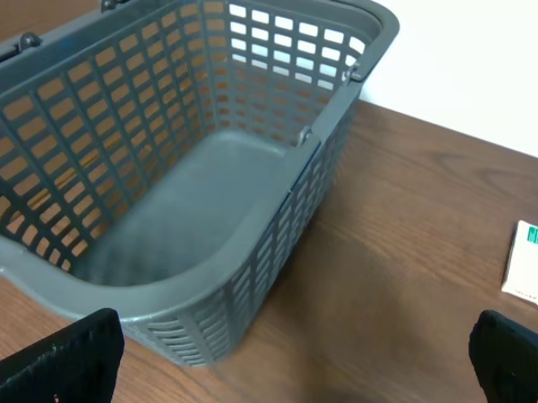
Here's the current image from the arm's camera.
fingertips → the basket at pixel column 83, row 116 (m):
0.395
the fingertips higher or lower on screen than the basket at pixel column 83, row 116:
lower
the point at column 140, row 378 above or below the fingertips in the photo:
below
